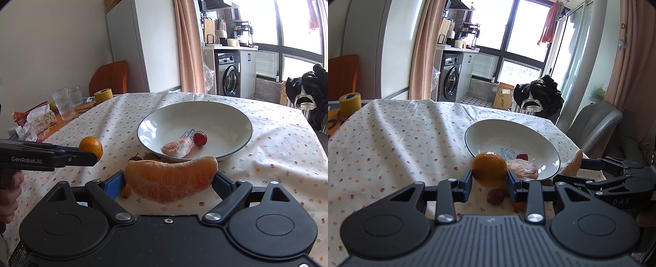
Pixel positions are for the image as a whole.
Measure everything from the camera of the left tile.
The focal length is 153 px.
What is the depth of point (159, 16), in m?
0.892
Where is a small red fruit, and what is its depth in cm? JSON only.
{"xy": [200, 138], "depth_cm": 25.0}
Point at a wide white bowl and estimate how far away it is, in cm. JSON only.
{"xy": [236, 115], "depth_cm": 28.2}
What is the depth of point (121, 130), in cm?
36.1
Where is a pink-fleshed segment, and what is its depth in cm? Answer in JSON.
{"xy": [177, 147], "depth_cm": 20.1}
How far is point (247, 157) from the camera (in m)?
0.222
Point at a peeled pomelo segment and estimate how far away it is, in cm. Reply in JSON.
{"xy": [171, 181], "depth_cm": 11.8}
